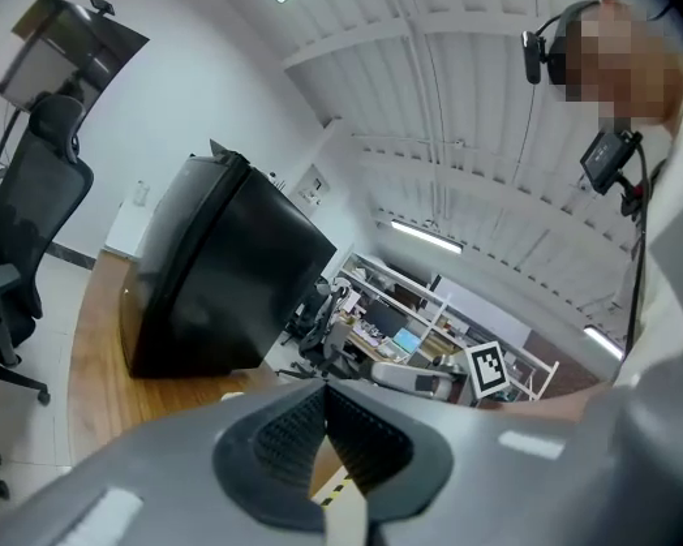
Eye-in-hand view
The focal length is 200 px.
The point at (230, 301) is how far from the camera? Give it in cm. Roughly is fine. It's 37 centimetres away.
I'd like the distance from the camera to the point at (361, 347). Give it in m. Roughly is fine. 2.20 metres.
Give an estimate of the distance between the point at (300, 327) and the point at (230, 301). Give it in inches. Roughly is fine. That's roughly 94 inches.
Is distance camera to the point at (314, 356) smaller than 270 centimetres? yes
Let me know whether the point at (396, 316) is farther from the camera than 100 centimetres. yes
